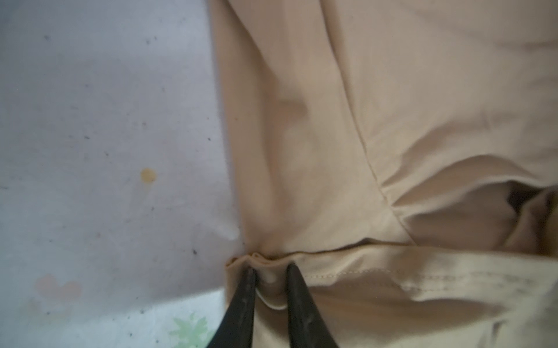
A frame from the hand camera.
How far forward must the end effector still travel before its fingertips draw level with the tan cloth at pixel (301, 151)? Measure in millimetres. 20
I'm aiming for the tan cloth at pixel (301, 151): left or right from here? right
